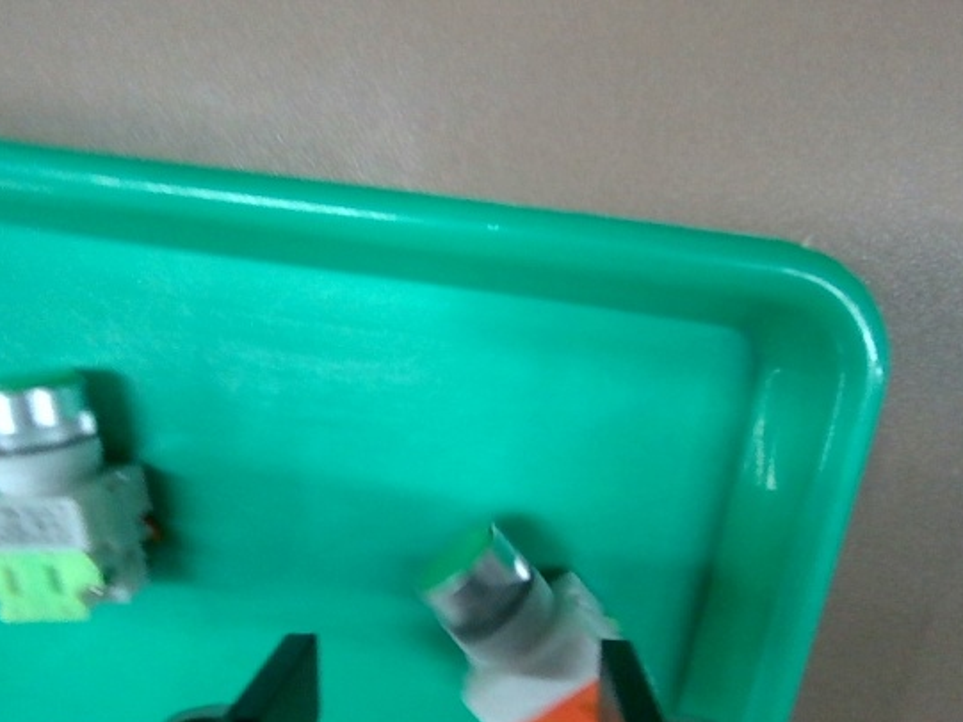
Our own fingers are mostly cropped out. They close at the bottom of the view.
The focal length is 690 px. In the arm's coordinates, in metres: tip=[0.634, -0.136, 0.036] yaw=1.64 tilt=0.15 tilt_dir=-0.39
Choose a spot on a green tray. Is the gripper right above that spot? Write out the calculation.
Green tray: pixel (349, 374)
Where the gripper would land: (466, 654)
Gap right in the image ≈ -0.032 m
Gap up in the image ≈ 0.072 m
Image right, in the arm's axes = (cos(yaw), sin(yaw)) = (cos(1.64), sin(1.64)) = (-0.069, 0.998)
Image up, in the arm's axes = (-sin(yaw), cos(yaw)) = (-0.998, -0.069)
Move = gap right × image right + gap up × image up = -0.032 × (-0.069, 0.998) + 0.072 × (-0.998, -0.069) = (-0.070, -0.037) m
Goal = tip + move = (0.634, -0.136) + (-0.070, -0.037) = (0.564, -0.173) m
Distance to move = √((-0.070)² + (-0.037)²) = 0.079 m
Lined up (within 0.02 m)? 0.079 ≥ 0.02, so no
